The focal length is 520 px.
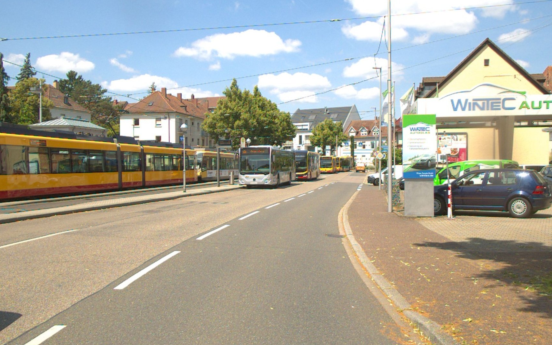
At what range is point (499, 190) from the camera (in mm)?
15873

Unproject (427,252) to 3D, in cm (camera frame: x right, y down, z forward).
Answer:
(277, 138, 952)

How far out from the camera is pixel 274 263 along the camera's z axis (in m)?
8.59

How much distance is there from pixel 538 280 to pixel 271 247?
16.3 ft

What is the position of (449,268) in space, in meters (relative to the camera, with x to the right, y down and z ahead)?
(2.67, 1.41, 8.05)

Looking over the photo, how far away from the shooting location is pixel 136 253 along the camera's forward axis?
30.9 ft

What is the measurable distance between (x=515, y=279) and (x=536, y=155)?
47555 millimetres

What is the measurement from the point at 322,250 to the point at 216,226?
4.53 metres

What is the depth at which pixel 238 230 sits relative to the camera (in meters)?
12.9

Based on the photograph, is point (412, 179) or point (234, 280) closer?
point (234, 280)

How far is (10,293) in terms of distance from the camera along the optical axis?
643cm

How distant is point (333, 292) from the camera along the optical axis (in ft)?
21.9

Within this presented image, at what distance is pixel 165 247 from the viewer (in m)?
10.1

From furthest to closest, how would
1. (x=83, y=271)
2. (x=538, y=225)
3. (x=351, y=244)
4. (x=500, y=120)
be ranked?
(x=500, y=120) > (x=538, y=225) > (x=351, y=244) > (x=83, y=271)

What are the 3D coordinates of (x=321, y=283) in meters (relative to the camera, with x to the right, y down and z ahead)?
(0.63, 1.47, 7.22)

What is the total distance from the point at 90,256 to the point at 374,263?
4886 millimetres

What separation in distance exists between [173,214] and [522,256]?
36.0ft

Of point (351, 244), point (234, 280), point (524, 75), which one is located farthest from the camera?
point (524, 75)

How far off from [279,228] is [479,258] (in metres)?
5.77

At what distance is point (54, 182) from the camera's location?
85.4 ft

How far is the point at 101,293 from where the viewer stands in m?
6.47

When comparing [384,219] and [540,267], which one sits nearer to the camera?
[540,267]

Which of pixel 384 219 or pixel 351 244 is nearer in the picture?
pixel 351 244
